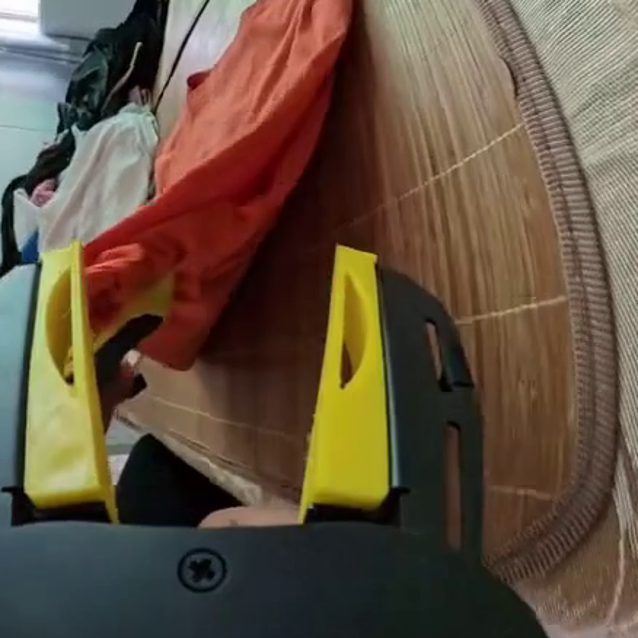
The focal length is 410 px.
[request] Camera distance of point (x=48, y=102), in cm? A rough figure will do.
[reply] 220 cm
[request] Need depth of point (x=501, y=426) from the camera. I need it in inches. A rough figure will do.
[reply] 7 in
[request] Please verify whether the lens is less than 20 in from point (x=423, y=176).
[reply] Yep
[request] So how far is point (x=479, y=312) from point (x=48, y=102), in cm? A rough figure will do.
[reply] 320 cm
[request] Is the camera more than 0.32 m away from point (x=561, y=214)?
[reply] Nope
